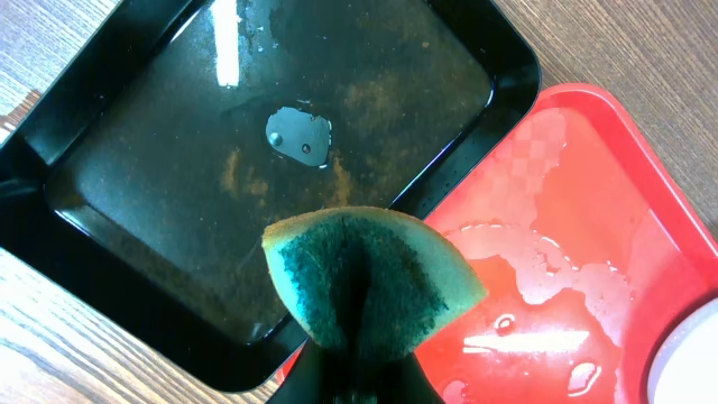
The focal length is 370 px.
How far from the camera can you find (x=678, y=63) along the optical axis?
25.7cm

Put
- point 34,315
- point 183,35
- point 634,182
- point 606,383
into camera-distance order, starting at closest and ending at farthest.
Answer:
point 183,35
point 34,315
point 634,182
point 606,383

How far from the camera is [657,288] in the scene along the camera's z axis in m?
0.29

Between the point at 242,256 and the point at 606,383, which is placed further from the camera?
the point at 606,383

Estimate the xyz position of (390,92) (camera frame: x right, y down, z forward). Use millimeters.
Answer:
(20, -71, 234)

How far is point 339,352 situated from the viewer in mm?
68

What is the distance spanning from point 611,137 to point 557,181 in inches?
1.85

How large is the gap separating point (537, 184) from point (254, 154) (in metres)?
0.20

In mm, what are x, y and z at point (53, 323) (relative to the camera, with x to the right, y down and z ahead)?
(-207, 81, 243)

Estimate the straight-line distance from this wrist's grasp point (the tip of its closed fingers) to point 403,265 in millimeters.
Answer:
35

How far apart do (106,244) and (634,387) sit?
1.395ft

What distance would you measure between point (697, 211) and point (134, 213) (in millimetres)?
412

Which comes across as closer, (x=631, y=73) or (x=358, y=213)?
(x=358, y=213)

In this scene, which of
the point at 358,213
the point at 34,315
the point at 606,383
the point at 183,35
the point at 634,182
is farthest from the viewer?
the point at 606,383

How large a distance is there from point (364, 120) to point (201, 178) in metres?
0.11

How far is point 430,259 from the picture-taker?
7.2 centimetres

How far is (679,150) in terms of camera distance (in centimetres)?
27.1

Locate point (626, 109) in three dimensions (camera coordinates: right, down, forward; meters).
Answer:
(0.192, -0.067, 0.260)

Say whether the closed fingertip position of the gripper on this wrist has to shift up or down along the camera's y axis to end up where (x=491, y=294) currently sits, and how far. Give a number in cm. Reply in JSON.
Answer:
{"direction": "down", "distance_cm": 3.5}

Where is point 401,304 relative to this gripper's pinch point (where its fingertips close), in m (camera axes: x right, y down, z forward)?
(0.008, -0.015, -0.030)

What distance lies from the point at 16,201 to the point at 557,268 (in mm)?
357

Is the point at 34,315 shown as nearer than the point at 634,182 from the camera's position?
Yes

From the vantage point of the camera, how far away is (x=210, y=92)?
222 millimetres

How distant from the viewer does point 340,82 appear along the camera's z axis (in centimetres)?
22.9

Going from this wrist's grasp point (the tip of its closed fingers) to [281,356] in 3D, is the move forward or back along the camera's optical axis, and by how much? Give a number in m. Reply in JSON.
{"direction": "forward", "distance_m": 0.134}

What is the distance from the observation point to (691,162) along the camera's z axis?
27.4cm

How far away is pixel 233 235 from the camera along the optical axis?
0.24 metres
